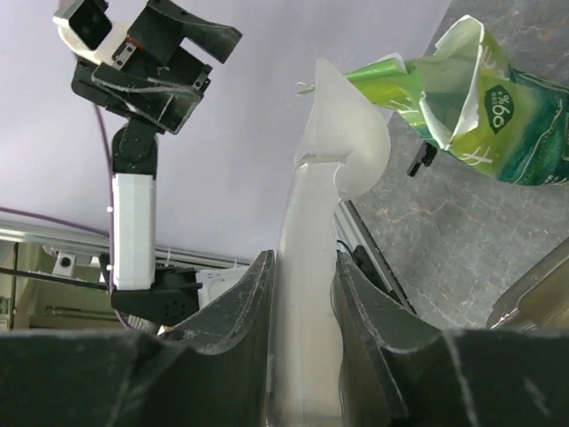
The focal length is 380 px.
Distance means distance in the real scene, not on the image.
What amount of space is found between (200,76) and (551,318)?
1.613ft

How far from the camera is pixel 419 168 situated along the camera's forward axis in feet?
2.267

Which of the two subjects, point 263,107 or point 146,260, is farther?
point 263,107

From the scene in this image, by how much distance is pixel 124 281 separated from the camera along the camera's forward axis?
57.3 centimetres

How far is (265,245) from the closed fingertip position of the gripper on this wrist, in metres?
0.910

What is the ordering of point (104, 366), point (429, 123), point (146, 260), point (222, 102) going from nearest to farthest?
point (104, 366), point (429, 123), point (146, 260), point (222, 102)

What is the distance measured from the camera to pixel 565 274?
35.2cm

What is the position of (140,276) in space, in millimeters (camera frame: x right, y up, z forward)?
(-211, -92, 577)

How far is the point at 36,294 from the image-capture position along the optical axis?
4956 mm

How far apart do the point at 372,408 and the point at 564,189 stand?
0.492 metres

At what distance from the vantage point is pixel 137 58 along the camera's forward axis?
1.458 ft

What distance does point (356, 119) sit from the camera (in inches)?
7.13

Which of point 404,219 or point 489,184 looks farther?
point 404,219

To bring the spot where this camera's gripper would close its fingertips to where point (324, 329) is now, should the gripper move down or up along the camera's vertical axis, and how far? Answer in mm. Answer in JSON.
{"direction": "down", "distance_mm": 19}

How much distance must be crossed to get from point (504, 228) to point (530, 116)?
222 millimetres

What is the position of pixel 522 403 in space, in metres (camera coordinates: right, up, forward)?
(0.019, -0.015, 0.029)

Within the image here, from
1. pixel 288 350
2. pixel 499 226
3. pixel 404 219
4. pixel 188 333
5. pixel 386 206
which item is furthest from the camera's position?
pixel 386 206

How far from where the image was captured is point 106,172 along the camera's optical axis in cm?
85.0

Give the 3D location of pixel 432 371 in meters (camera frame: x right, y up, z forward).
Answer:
(0.016, -0.017, 0.040)

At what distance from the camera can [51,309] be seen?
5.074 m

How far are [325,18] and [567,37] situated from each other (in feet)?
1.413

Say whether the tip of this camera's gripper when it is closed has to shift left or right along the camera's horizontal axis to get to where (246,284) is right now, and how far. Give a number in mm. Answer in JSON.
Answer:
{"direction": "left", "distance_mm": 18}

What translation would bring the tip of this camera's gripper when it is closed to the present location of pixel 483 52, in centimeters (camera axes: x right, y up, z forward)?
(15.4, 15.0, 15.2)

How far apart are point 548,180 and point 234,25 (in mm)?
608

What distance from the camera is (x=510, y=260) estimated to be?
0.480m

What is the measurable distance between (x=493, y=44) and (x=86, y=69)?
1.467ft

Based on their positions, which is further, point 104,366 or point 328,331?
point 328,331
